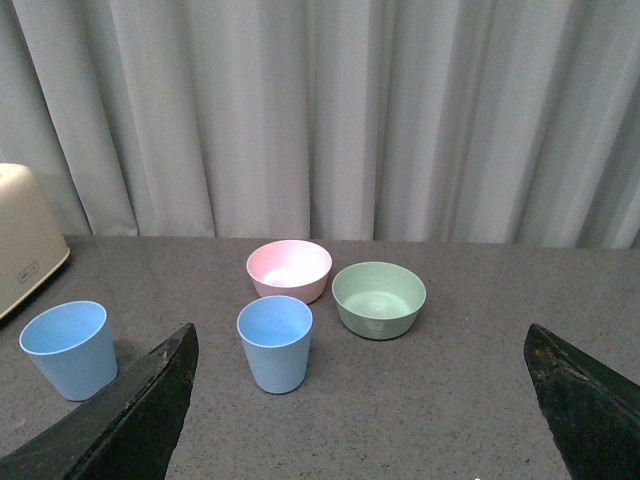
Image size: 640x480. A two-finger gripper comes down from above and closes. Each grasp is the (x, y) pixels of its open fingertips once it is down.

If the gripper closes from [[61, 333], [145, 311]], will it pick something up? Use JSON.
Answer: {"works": false, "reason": "finger_hits_object"}

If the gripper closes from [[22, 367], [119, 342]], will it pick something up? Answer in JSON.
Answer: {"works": true}

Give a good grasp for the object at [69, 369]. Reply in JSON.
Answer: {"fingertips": [[21, 367], [118, 327]]}

